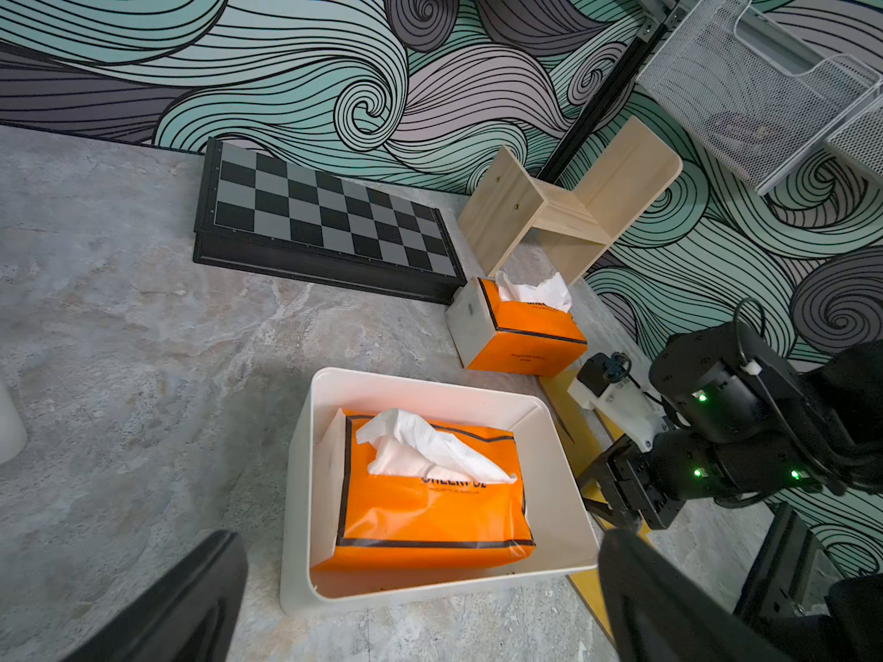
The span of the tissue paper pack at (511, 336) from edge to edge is 3.4 inches.
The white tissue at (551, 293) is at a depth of 18.4 inches.
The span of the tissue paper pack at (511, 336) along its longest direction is 7.1 inches.
